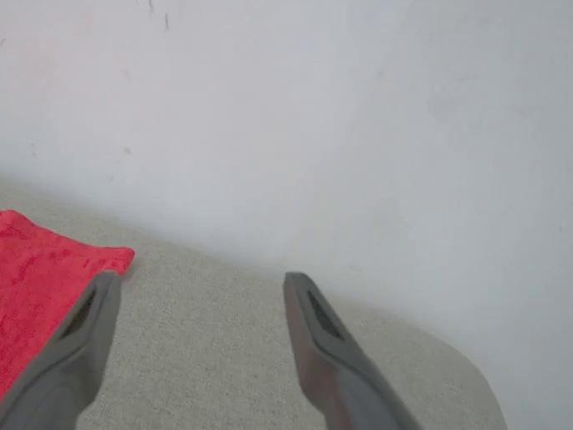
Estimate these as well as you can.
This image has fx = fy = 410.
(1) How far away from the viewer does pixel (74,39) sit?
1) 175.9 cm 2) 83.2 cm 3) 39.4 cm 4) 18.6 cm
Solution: 3) 39.4 cm
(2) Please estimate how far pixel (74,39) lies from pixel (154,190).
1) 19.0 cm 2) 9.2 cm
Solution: 1) 19.0 cm
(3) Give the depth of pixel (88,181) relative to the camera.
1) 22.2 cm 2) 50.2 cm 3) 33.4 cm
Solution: 2) 50.2 cm
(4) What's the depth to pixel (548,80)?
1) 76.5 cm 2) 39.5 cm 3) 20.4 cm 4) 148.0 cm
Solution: 2) 39.5 cm
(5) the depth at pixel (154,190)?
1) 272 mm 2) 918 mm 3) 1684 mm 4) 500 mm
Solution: 4) 500 mm
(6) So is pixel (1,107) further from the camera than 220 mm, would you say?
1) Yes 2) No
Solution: 1) Yes
